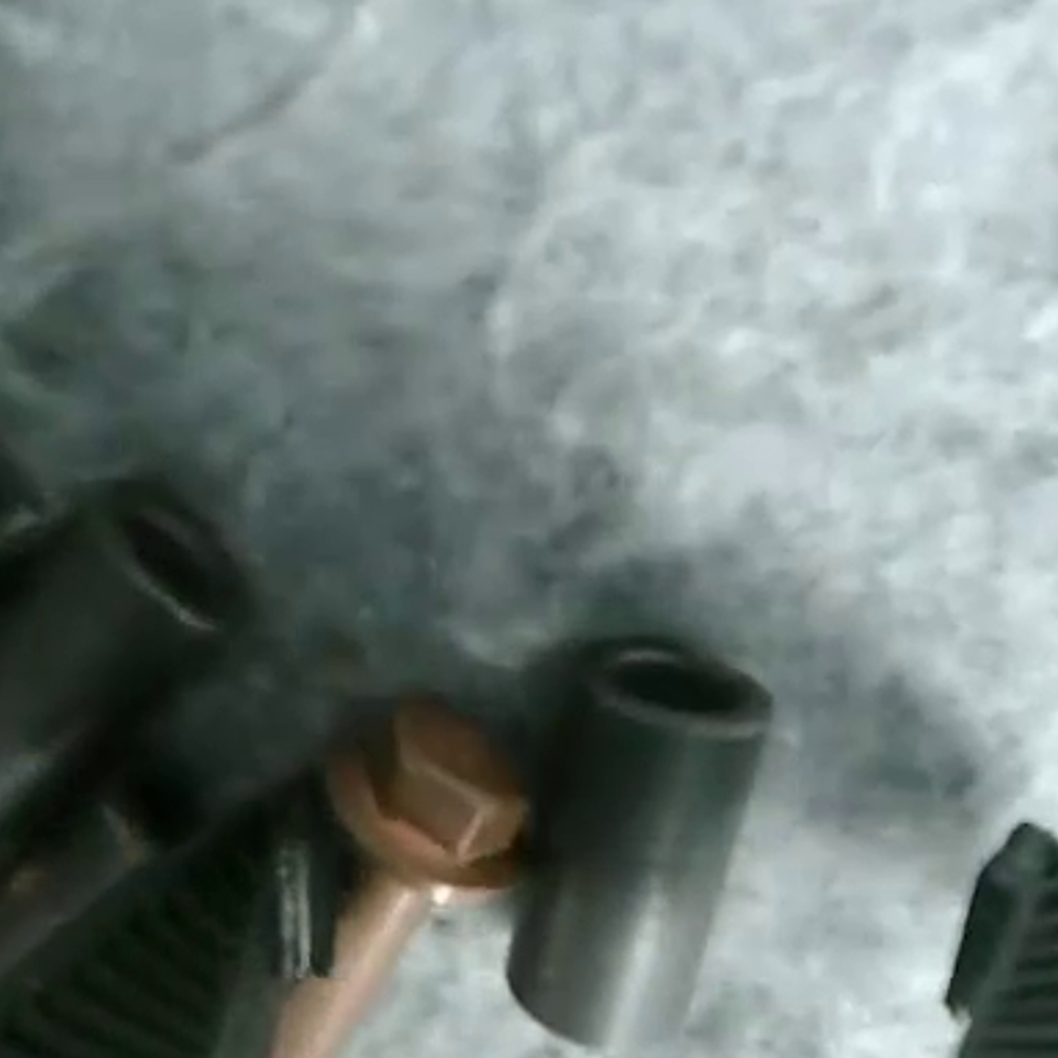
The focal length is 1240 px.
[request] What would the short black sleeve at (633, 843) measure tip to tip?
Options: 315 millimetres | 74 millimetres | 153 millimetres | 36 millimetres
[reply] 36 millimetres
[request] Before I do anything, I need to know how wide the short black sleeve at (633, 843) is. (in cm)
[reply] 1.7 centimetres
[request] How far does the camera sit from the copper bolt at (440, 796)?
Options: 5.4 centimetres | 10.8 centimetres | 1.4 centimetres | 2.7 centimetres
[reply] 10.8 centimetres
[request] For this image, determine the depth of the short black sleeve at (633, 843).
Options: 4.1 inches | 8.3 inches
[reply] 4.1 inches
